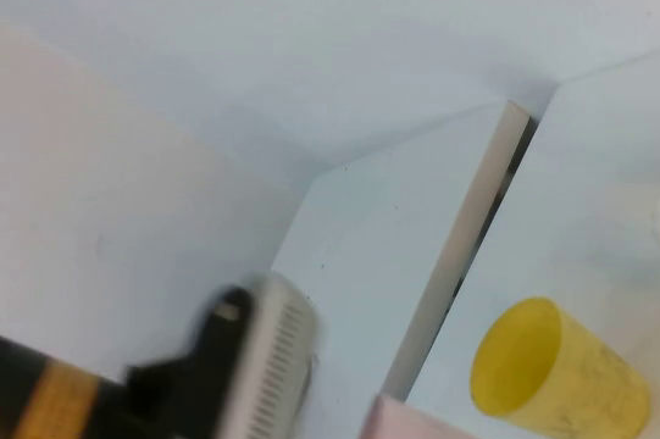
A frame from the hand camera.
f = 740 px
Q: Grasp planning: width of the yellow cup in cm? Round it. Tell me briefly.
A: I'd put it at 7 centimeters.
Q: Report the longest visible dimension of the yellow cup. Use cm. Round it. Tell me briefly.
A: About 11 centimeters, I think.
